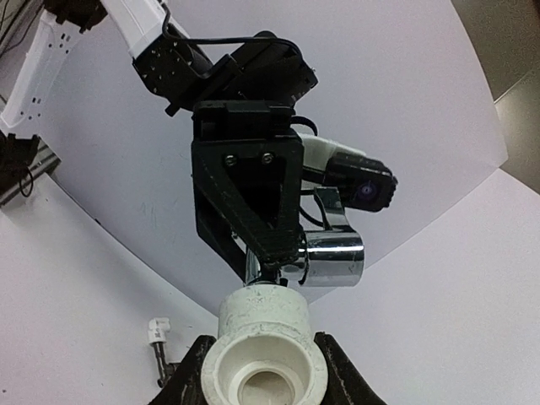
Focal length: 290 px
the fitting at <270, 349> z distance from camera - 8.2 cm
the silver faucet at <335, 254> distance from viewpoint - 13.0 cm
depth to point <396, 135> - 59.6 cm
